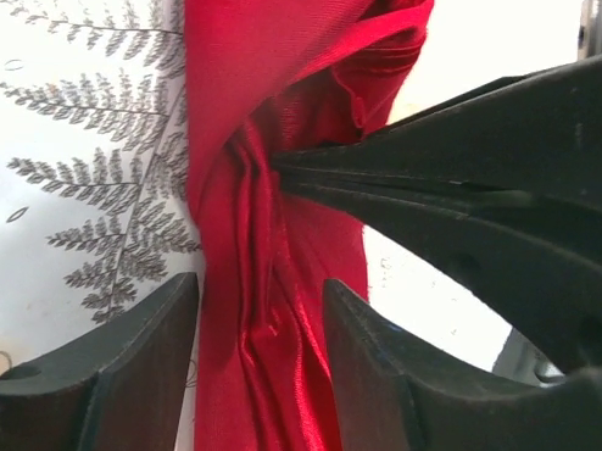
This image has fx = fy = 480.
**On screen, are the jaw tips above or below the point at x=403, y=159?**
below

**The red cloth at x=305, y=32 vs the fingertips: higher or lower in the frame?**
higher

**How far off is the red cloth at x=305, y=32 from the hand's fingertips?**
roughly 2.9 inches

